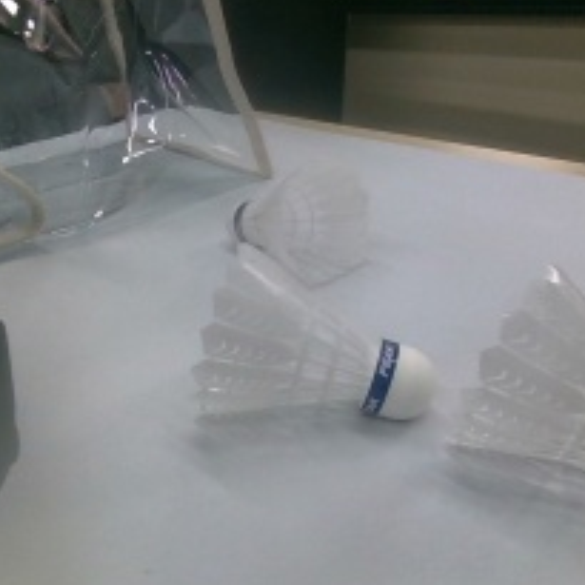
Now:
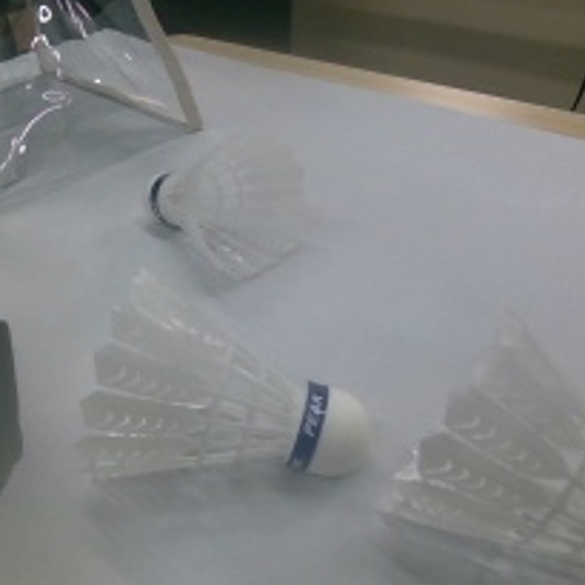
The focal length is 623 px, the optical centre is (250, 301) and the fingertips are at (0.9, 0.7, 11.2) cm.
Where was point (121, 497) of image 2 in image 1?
[222, 434]
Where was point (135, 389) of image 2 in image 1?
[234, 357]
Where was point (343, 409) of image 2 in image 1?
[411, 362]
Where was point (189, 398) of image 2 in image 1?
[278, 362]
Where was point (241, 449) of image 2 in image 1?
[322, 397]
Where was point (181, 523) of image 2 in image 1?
[272, 453]
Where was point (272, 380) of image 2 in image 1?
[349, 345]
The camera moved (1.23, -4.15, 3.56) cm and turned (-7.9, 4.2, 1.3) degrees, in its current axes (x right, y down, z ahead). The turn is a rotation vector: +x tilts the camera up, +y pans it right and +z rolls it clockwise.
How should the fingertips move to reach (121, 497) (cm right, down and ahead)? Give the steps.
Same point in image 1: (222, 434)
Lens distortion: small
Corrected for the turn = (222, 434) rotated by (7.9, -4.2, -1.3) degrees = (179, 348)
Parallax in y = 348 - 497 = -149 px
Pixels from centre = 348 - 301 = 47 px
Depth = (focal length * move down - pixels from centre * move ahead) / parallax = (623 * (-4.15) - 47 * 3.56) / (-149) = (-2585.45 - 167.32) / (-149) = -2752.77 / (-149) = 18.5 cm
Right of the camera = (x - centre x) * depth / focal length = (121 - 250) * 18.5 / 623 = -3.8 cm
Down from the camera = (y - centre y) * depth / focal length = (497 - 301) * 18.5 / 623 = 5.8 cm
From the fingertips = (right, down, depth) - fingertips = (-3.8, 5.8, 18.5) - (0.9, 0.7, 11.2) = (-4.7, 5.1, 7.3) cm
Between the fingers? no
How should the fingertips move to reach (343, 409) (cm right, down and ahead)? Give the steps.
Same point in image 1: (411, 362)
Lens distortion: small
Corrected for the turn = (411, 362) rotated by (7.9, -4.2, -1.3) degrees = (363, 272)
Parallax in y = 272 - 409 = -137 px
Pixels from centre = 272 - 301 = -29 px
Depth = (focal length * move down - pixels from centre * move ahead) / parallax = (623 * (-4.15) - (-29) * 3.56) / (-137) = (-2585.45 - (-103.24)) / (-137) = -2482.21 / (-137) = 18.1 cm
Right of the camera = (x - centre x) * depth / focal length = (343 - 250) * 18.1 / 623 = 2.7 cm
Down from the camera = (y - centre y) * depth / focal length = (409 - 301) * 18.1 / 623 = 3.1 cm
From the fingertips = (right, down, depth) - fingertips = (2.7, 3.1, 18.1) - (0.9, 0.7, 11.2) = (1.8, 2.4, 6.9) cm
Between the fingers? no
